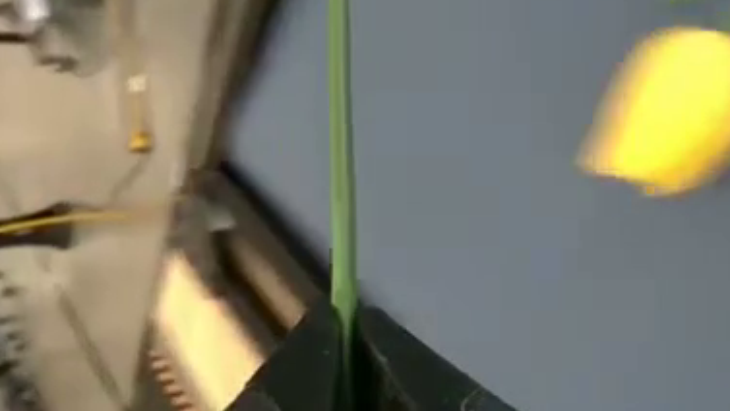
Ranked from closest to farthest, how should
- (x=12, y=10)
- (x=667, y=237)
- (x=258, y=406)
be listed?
(x=258, y=406), (x=667, y=237), (x=12, y=10)

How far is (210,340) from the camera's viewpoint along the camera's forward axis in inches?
16.78

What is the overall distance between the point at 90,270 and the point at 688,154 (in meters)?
3.201

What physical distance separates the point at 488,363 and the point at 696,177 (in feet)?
0.365

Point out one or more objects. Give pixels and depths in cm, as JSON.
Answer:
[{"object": "yellow tulip", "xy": [686, 107], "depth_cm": 20.3}]

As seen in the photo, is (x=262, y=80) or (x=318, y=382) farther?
(x=262, y=80)

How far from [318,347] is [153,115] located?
8.161 ft

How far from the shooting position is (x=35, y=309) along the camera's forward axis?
3.610 m

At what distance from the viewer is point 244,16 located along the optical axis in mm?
344

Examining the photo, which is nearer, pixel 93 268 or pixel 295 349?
pixel 295 349

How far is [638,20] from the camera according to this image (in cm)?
22.1

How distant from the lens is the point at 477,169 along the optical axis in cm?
27.0

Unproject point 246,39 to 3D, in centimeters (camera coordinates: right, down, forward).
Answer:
(-6.7, -9.3, 35.0)

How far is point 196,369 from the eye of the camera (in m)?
0.444

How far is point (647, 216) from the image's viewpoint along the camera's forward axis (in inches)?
8.81

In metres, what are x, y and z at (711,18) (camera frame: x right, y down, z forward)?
(0.104, -0.056, 0.206)

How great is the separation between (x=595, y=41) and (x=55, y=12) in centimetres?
305.3

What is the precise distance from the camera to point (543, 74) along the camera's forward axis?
24.6cm
